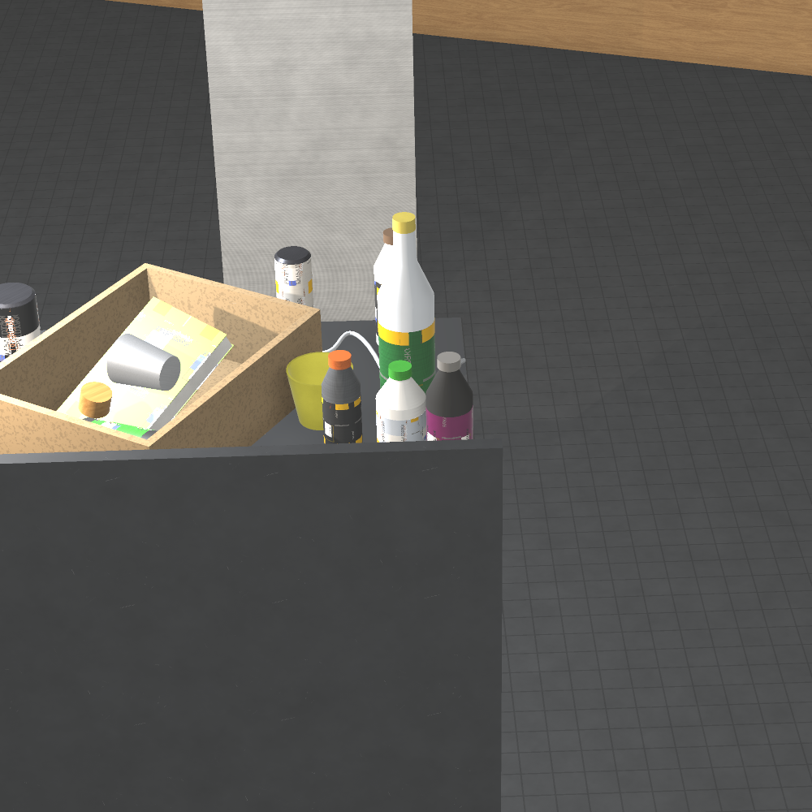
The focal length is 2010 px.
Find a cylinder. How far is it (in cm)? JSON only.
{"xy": [95, 399], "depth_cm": 262.8}
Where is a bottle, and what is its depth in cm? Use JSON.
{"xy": [341, 401], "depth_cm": 263.6}
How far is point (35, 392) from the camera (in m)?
2.747
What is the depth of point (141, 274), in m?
2.900
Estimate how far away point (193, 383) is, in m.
2.703
